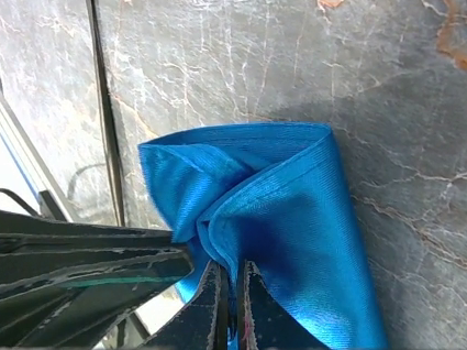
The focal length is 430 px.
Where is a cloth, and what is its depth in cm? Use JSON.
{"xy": [256, 193], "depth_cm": 13.1}
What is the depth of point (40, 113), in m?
0.423
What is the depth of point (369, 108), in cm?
13.0
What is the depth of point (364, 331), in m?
0.145
